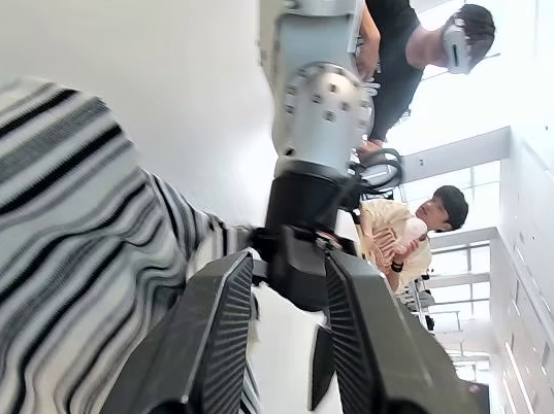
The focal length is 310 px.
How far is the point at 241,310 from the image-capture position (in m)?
0.082

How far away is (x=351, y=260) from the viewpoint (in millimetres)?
84

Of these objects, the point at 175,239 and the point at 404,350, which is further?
the point at 175,239

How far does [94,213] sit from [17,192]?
0.031m

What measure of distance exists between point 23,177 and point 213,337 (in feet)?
0.400

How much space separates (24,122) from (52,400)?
119 millimetres

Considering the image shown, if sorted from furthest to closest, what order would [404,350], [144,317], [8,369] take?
[144,317]
[8,369]
[404,350]

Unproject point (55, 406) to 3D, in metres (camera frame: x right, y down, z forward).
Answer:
(-0.095, 0.086, 0.130)

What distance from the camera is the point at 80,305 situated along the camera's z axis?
150 mm

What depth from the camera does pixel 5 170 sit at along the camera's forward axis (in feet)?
0.427

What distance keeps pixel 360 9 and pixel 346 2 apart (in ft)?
0.042

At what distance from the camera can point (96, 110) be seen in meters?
0.161

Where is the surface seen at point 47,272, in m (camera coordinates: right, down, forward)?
(-0.101, 0.029, 0.142)

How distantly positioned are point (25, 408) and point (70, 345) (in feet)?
0.092

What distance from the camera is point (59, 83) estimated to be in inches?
6.81

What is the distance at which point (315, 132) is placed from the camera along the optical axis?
20.0cm

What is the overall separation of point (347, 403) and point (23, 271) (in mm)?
140

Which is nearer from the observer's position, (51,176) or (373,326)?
(373,326)

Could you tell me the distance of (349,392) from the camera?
61 millimetres

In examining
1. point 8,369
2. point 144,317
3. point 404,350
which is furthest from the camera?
point 144,317

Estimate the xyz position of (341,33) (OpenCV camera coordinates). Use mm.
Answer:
(40, -106, 205)

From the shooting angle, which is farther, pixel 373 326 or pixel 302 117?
pixel 302 117

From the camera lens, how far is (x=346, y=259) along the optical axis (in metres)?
0.085
